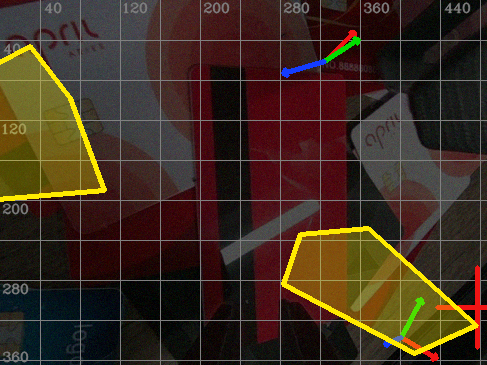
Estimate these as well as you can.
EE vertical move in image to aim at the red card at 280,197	up
